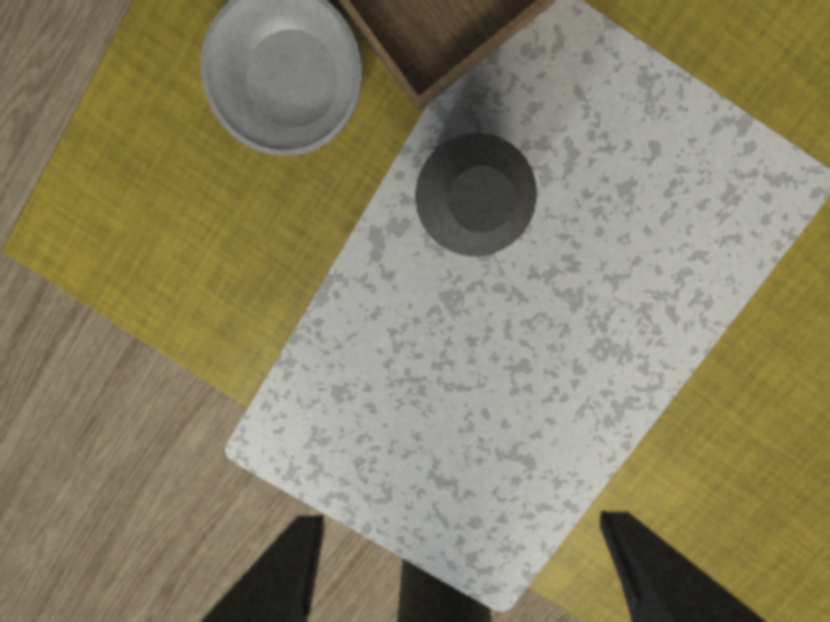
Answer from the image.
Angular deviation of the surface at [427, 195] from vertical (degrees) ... 35
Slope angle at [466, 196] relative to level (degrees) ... 0
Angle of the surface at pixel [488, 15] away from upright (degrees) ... 90
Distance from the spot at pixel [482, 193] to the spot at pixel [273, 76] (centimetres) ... 19.4
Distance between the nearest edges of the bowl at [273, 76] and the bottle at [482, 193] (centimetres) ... 5.4
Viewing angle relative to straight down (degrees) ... 13
